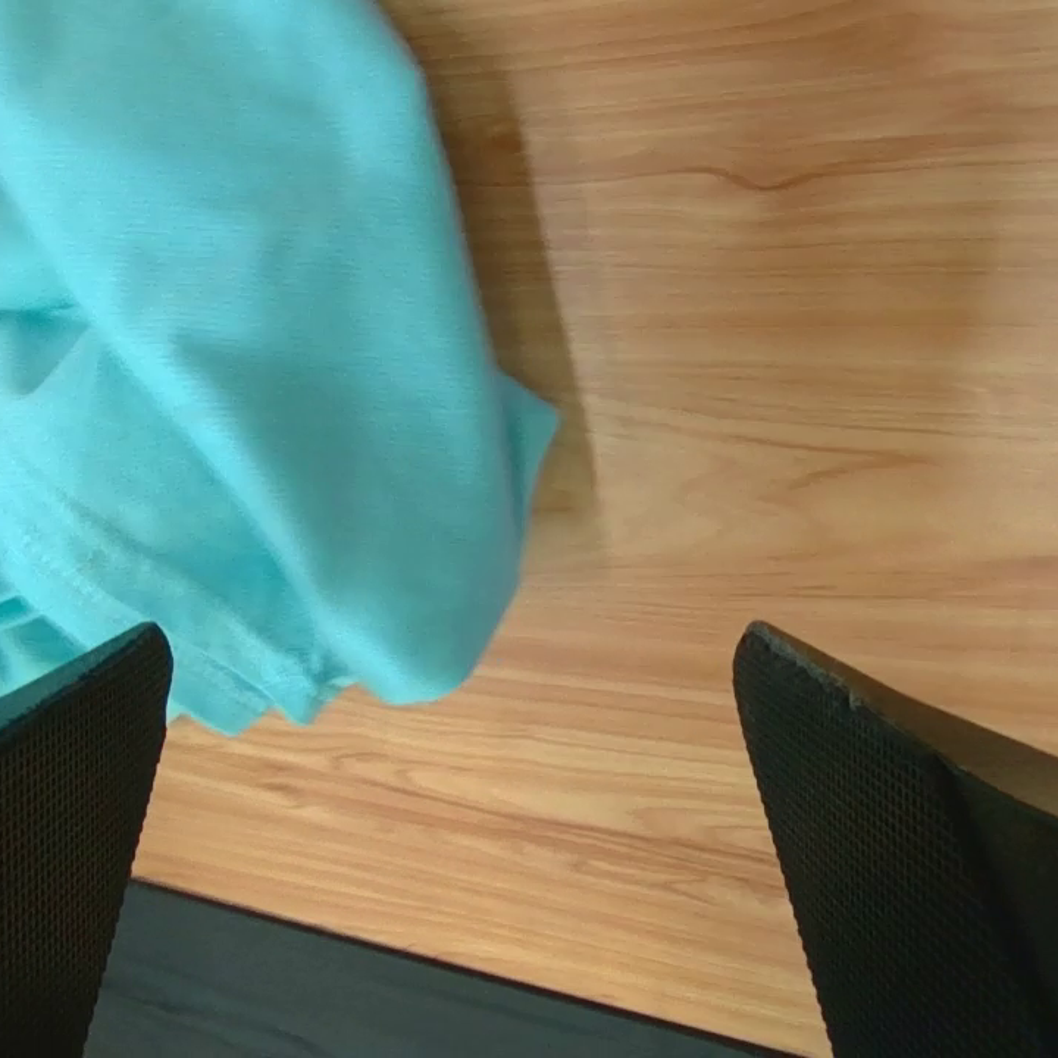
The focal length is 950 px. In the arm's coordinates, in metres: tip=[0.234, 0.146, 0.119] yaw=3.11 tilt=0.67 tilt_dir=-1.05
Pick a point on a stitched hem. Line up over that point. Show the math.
Stitched hem: at (63, 573)
Spot straight below the gripper: (622, 469)
Error right in the image ≈ -0.119 m
Error up in the image ≈ -0.020 m
Image right, in the arm's axes = (cos(yaw), sin(yaw)) = (cos(3.11), sin(3.11)) = (-1.000, 0.032)
Image up, in the arm's axes = (-sin(yaw), cos(yaw)) = (-0.032, -1.000)
Move = error right × image right + error up × image up = -0.119 × (-1.000, 0.032) + (-0.020) × (-0.032, -1.000) = (0.120, 0.016) m
Target = tip + move = (0.234, 0.146) + (0.120, 0.016) = (0.354, 0.162) m
Length of the move = √(0.120² + 0.016²) = 0.121 m
Already lined up (within 0.02 m)? 0.121 ≥ 0.02, so no
